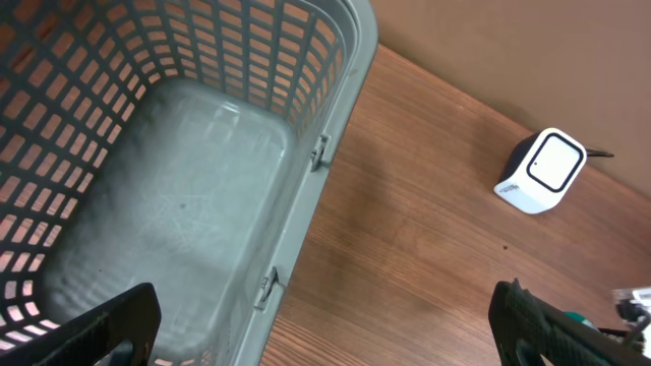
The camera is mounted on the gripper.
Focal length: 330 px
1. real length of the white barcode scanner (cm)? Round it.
14 centimeters.
